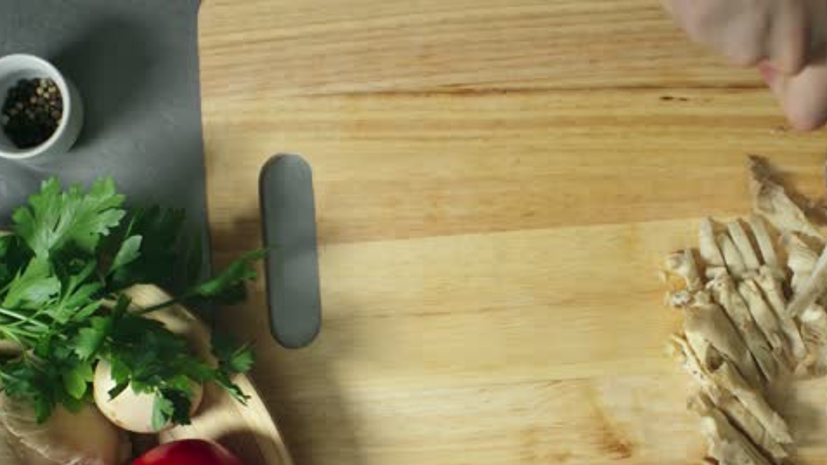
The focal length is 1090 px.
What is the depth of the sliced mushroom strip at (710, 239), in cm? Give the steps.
Edge pixels: (705, 217), (716, 266)
Real size ~ 2.6 cm
Apparent size = sqrt((716 - 705)**2 + (266 - 217)**2) = 50 px
Depth = focal length * real size / apparent size = 1090 * 2.6 / 50 = 56.7 cm
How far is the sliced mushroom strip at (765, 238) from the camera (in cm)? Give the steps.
Edge pixels: (754, 214), (775, 268)
Real size ~ 3.1 cm
Apparent size = sqrt((775 - 754)**2 + (268 - 214)**2) = 58 px
Depth = focal length * real size / apparent size = 1090 * 3.1 / 58 = 58.3 cm
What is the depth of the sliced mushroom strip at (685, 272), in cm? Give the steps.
Edge pixels: (689, 248), (689, 291)
Real size ~ 2.2 cm
Apparent size = 291 - 248 = 43 px
Depth = focal length * real size / apparent size = 1090 * 2.2 / 43 = 55.8 cm
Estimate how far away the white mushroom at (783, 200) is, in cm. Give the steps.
Edge pixels: (751, 156), (819, 241)
Real size ~ 5.7 cm
Apparent size = sqrt((819 - 751)**2 + (241 - 156)**2) = 109 px
Depth = focal length * real size / apparent size = 1090 * 5.7 / 109 = 57.0 cm
